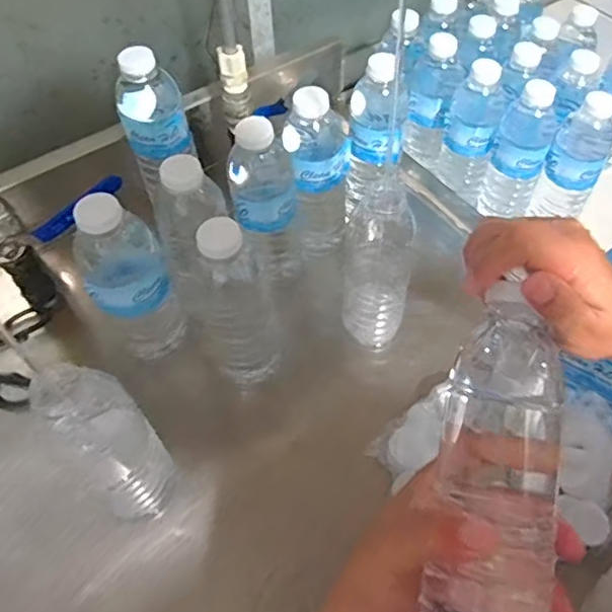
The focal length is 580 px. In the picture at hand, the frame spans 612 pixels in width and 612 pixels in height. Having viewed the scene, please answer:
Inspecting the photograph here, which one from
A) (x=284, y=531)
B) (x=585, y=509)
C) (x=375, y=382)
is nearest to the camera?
(x=585, y=509)

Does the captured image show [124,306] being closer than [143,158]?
Yes

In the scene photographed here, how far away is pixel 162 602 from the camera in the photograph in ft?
1.76

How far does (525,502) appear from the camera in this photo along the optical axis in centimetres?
30.6

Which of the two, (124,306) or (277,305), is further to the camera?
(277,305)

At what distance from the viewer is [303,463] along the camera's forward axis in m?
0.57

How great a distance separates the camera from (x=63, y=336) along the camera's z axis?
2.231 ft

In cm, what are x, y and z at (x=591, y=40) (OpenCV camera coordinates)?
(36.5, -33.9, 67.0)

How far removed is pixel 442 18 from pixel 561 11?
0.50 metres

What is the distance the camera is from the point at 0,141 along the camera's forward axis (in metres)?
0.67

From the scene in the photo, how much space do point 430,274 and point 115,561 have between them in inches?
15.76

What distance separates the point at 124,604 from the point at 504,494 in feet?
1.19

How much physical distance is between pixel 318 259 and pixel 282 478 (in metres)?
0.23

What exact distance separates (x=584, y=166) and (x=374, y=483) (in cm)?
38.5

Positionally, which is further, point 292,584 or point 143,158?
point 143,158

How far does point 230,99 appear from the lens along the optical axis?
1.912ft

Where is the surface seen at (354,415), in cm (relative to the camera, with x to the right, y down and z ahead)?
(4.9, 10.2, 58.6)

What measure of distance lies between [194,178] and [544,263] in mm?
288

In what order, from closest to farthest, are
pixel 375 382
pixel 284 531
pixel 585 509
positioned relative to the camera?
pixel 585 509 → pixel 284 531 → pixel 375 382

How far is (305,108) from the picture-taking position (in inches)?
19.47

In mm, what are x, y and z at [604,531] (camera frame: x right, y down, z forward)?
(241, 177, 479)

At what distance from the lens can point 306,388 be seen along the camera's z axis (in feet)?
2.07

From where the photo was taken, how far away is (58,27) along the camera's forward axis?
23.56 inches
